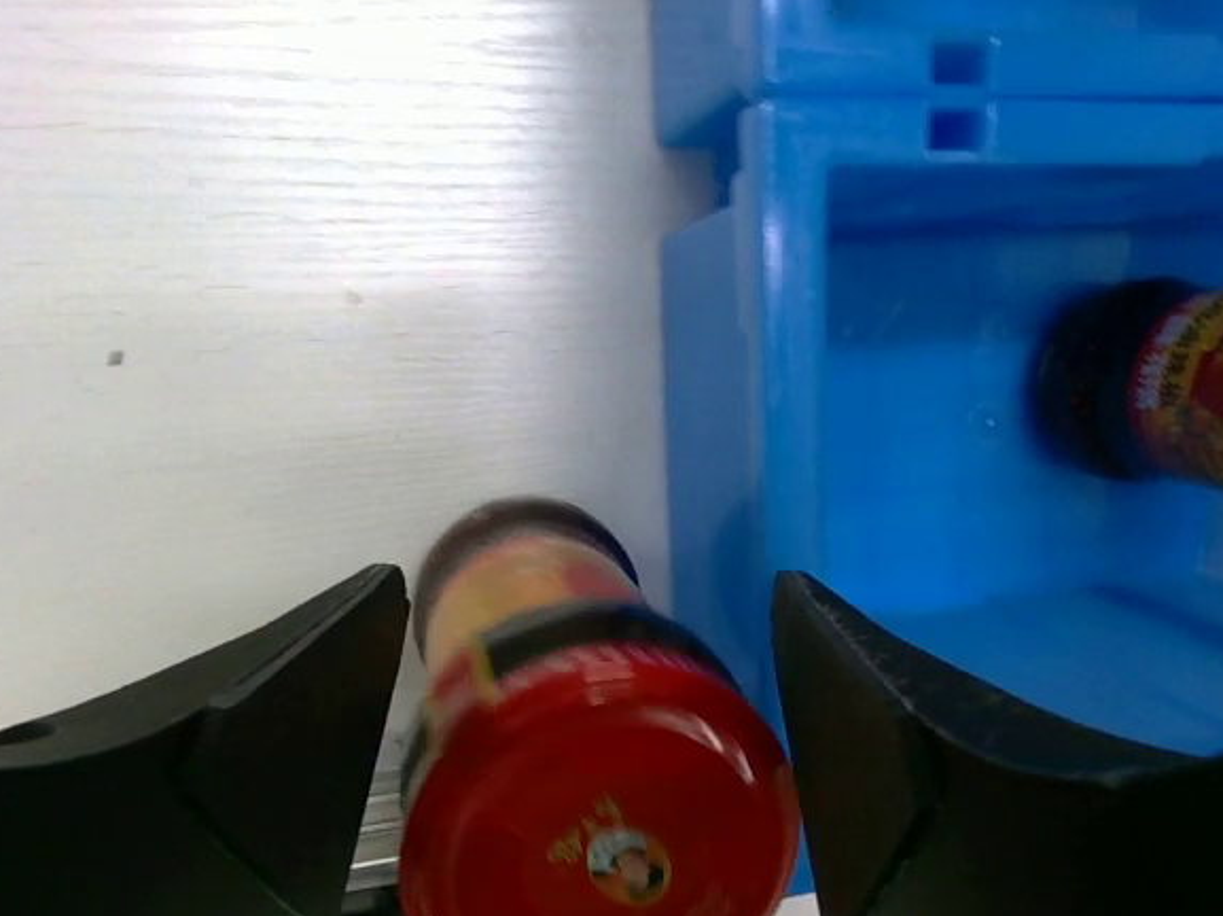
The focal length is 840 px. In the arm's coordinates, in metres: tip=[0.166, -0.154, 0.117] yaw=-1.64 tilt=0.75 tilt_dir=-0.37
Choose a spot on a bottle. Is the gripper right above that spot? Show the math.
Bottle: at (1168, 378)
Going straight down, the gripper lands at: (583, 587)
Error right in the image ≈ 0.175 m
Error up in the image ≈ 0.033 m
Image right, in the arm's axes = (cos(yaw), sin(yaw)) = (cos(-1.64), sin(-1.64)) = (-0.069, -0.998)
Image up, in the arm's axes = (-sin(yaw), cos(yaw)) = (0.998, -0.069)
Move = error right × image right + error up × image up = 0.175 × (-0.069, -0.998) + 0.033 × (0.998, -0.069) = (0.021, -0.177) m
Goal = tip + move = (0.166, -0.154) + (0.021, -0.177) = (0.187, -0.331) m
Length of the move = √(0.021² + (-0.177)²) = 0.178 m
Lined up (within 0.02 m)? 0.178 ≥ 0.02, so no
